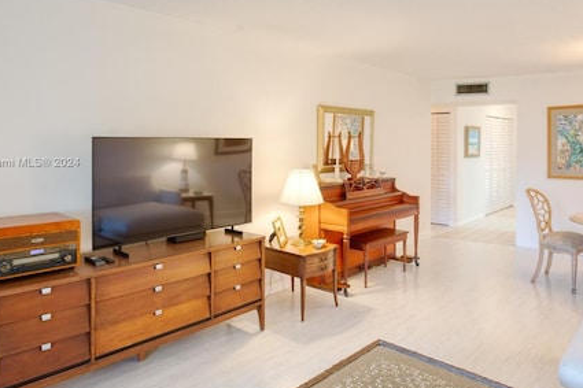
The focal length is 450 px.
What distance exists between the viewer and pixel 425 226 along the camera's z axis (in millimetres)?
6580

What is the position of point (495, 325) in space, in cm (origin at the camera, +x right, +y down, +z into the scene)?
(160, 103, 340)

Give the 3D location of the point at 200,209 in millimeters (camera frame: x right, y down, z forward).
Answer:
(-646, 103, 3368)

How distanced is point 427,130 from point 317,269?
363 cm

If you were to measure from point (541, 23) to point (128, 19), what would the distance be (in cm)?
308

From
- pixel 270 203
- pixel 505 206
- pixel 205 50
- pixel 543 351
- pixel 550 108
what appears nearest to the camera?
pixel 543 351

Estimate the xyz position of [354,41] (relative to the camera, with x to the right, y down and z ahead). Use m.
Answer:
(0.59, -1.41, 4.01)

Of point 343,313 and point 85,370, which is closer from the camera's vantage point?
point 85,370

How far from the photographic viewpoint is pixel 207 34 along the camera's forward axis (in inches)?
143

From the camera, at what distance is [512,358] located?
287cm

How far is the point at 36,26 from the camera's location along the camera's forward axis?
2.83m

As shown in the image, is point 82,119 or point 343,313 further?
point 343,313

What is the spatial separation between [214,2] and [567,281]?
4273mm

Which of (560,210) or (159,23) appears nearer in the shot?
(159,23)

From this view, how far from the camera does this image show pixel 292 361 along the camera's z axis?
118 inches

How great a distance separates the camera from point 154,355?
317 cm

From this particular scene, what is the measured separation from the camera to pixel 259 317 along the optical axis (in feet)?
11.5

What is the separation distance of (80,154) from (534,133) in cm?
530

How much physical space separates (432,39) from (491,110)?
543cm

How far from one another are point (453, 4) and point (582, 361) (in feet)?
7.38

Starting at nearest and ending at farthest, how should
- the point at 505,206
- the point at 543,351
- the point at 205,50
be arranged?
the point at 543,351 < the point at 205,50 < the point at 505,206

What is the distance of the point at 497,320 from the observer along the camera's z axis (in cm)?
351

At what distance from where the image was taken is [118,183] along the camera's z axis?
9.65 ft
